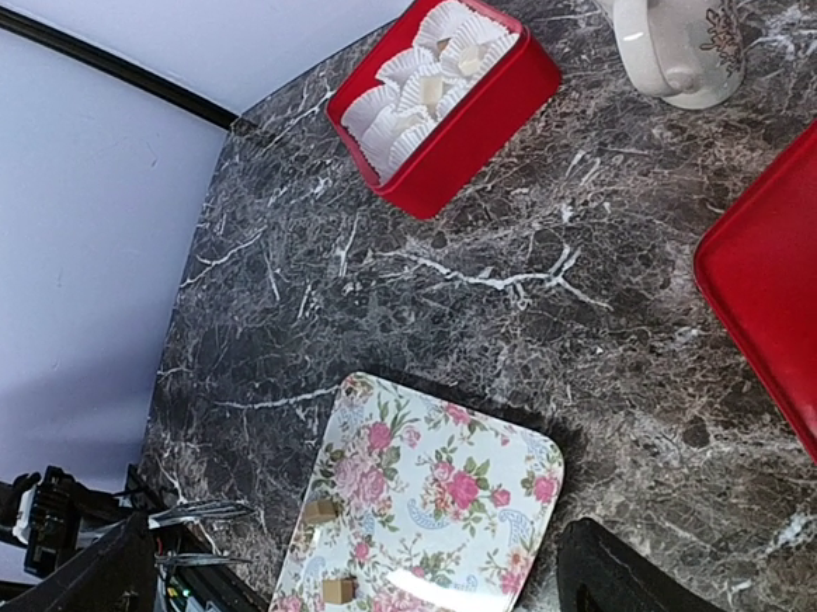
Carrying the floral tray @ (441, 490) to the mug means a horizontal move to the right in the frame.
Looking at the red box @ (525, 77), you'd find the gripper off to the left in this shot.
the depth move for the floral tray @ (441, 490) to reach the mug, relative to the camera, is closer
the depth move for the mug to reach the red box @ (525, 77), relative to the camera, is farther
